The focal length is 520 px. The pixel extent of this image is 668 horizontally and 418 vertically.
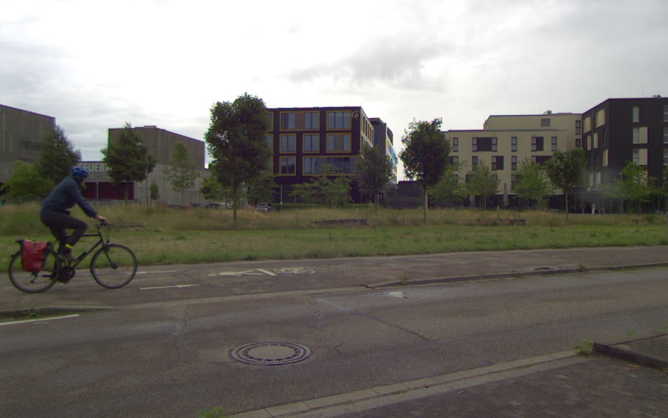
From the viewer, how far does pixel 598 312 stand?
24.1ft

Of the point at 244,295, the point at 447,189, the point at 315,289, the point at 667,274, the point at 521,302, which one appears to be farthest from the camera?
the point at 447,189

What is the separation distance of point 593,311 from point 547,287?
1957mm

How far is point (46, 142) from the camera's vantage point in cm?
4519

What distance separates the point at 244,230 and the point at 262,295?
16.1 metres

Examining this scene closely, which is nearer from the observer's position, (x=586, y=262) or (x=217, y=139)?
(x=586, y=262)

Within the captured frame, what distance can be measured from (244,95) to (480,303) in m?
22.0

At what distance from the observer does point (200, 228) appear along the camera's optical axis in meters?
26.7

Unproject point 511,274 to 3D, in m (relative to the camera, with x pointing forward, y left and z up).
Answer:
(11.15, -3.80, -1.35)

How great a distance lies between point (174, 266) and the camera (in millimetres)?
11355

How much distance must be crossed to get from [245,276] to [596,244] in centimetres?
1278

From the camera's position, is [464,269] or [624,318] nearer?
[624,318]

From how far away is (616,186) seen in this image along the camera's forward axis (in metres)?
55.0

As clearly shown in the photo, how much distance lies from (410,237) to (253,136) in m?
11.8

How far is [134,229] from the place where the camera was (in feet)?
80.5

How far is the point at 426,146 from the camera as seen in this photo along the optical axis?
1247 inches

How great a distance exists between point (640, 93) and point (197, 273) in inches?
3182

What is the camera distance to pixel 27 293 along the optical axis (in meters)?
8.18

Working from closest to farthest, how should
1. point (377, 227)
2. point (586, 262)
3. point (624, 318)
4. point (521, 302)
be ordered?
point (624, 318) → point (521, 302) → point (586, 262) → point (377, 227)

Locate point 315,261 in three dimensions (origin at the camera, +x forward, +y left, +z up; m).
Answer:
(12.39, 0.44, -1.19)

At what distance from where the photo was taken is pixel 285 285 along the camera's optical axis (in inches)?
372

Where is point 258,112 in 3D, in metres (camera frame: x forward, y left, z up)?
(27.55, 3.97, 4.85)
